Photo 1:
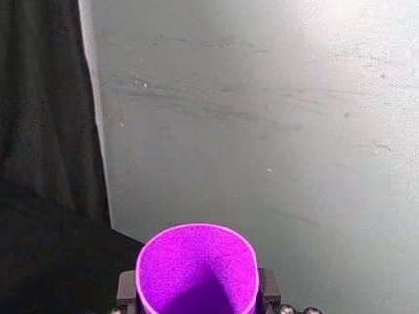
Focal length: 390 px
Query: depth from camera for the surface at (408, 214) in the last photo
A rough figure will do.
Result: 0.68m
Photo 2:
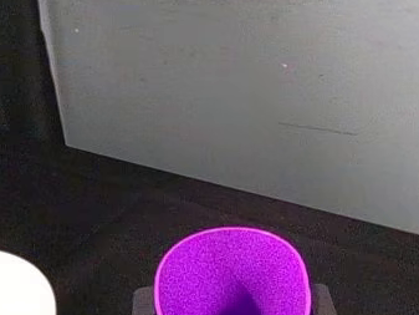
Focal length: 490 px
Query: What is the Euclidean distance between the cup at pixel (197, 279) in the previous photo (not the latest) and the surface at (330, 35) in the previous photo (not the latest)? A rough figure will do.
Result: 0.57m
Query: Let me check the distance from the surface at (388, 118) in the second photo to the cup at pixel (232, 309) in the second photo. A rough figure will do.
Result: 0.53m
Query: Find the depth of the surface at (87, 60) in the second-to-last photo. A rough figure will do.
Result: 0.92m
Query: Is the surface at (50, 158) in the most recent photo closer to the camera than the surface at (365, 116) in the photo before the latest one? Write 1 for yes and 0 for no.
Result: 1
